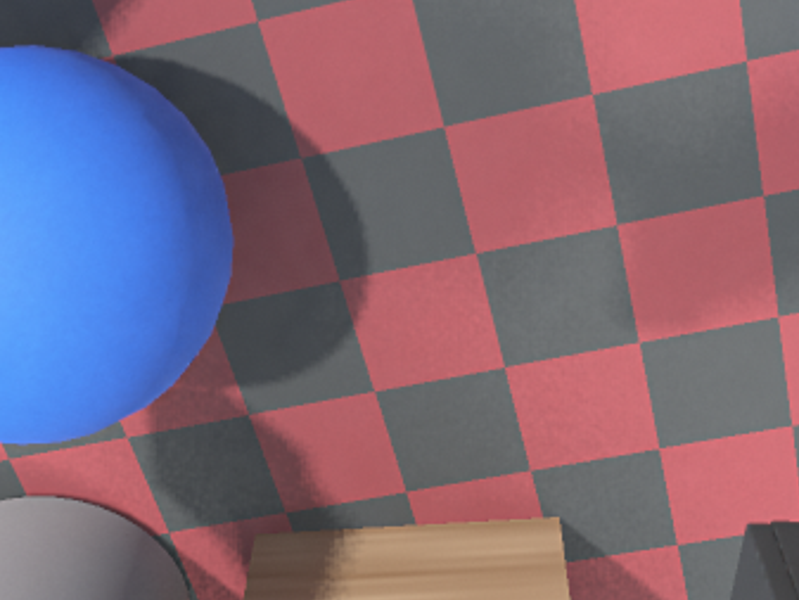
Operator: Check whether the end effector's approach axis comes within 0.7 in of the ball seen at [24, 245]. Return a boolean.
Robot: false
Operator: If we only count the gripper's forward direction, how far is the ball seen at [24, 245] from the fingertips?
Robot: I'd say 1.1 cm.
